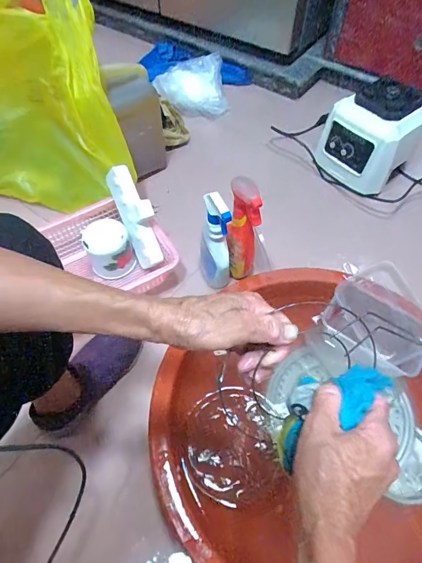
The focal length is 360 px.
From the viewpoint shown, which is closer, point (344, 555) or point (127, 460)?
point (344, 555)

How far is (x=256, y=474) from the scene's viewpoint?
1.863 feet

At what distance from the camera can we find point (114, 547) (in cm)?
58.2

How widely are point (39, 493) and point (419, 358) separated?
2.254 feet

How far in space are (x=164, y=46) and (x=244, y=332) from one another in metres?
1.429

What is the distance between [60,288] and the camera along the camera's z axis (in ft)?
0.905

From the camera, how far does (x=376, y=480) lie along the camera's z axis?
0.250m

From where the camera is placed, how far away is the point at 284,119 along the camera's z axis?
52.03 inches

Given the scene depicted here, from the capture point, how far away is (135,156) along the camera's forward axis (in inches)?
42.03

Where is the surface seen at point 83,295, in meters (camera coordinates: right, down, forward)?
(-0.099, 0.011, 0.279)

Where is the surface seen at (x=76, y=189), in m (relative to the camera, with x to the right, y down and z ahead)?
(-0.354, -0.242, 0.949)

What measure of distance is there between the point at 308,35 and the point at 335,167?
0.644 metres

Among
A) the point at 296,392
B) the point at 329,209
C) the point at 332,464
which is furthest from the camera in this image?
the point at 329,209

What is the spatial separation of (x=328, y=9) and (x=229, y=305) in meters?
1.416

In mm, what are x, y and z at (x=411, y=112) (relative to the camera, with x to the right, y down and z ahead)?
(504, -424, 903)

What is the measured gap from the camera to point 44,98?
0.803m

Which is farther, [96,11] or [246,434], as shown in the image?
[96,11]

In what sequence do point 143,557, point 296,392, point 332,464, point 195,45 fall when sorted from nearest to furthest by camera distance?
point 332,464
point 296,392
point 143,557
point 195,45

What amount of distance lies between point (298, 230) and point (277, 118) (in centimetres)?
51.7

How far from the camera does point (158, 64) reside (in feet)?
4.950

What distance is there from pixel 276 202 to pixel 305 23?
66.9 centimetres

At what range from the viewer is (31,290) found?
26.5 cm

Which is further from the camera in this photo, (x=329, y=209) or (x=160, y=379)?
(x=329, y=209)
